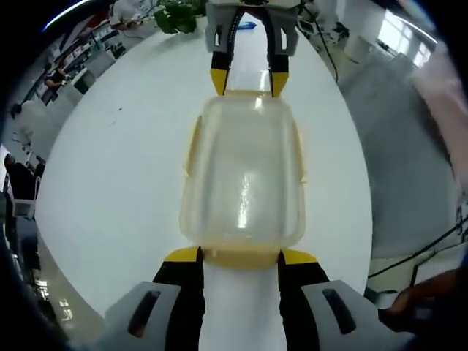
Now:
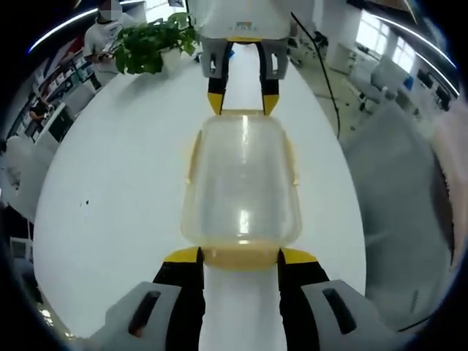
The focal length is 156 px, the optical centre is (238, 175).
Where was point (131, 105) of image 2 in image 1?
[167, 53]
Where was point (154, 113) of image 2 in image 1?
[190, 55]
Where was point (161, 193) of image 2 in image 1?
[195, 89]
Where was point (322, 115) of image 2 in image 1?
[324, 67]
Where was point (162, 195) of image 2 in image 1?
[196, 90]
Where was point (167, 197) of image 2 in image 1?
[200, 91]
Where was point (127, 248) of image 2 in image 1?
[155, 125]
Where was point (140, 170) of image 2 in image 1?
[178, 81]
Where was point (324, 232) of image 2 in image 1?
[322, 122]
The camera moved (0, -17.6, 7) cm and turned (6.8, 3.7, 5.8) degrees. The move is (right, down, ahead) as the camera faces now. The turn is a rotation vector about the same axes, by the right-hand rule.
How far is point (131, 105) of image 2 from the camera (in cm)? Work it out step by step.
In image 1: (167, 53)
Lens distortion: too large to triangulate
Estimated depth ≈ 40.9 cm
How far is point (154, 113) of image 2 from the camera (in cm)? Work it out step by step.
In image 1: (190, 55)
Lens distortion: too large to triangulate
Estimated depth ≈ 36.3 cm
